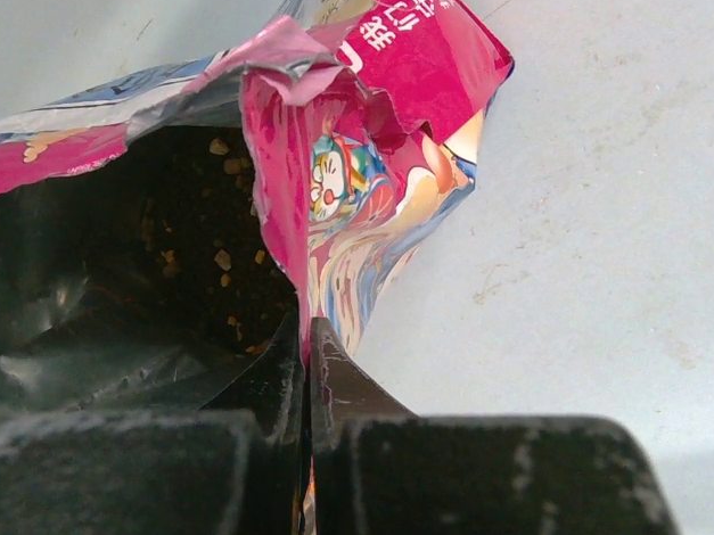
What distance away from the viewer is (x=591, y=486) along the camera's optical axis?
1.28 inches

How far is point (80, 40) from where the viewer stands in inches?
17.58

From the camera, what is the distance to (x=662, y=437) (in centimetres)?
39.9

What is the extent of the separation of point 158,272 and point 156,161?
8.1cm

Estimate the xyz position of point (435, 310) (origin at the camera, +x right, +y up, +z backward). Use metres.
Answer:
(0.066, -0.036, -0.424)

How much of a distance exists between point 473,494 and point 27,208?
264 millimetres

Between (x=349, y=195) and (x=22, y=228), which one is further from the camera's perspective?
(x=22, y=228)

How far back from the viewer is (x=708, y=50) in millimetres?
312

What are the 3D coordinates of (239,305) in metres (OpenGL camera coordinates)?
(-0.083, -0.027, -0.340)

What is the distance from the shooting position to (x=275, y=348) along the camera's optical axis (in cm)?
11.1

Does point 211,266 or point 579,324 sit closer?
point 211,266

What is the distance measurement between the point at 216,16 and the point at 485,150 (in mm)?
247

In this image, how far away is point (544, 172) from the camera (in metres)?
0.362

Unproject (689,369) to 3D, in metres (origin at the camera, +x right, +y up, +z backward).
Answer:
(0.241, -0.074, -0.375)

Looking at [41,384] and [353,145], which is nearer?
[353,145]

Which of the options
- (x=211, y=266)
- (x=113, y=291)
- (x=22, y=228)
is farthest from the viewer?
(x=211, y=266)

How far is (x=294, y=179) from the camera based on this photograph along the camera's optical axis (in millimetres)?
111

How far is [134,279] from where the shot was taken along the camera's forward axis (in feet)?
1.077

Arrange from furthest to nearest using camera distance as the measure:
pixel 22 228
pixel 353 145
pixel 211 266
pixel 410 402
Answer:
pixel 410 402, pixel 211 266, pixel 22 228, pixel 353 145

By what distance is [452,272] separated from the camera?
40.8 cm

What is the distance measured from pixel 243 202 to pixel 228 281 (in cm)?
5.8

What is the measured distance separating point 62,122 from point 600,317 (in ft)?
1.230

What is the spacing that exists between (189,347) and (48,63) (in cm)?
35.6
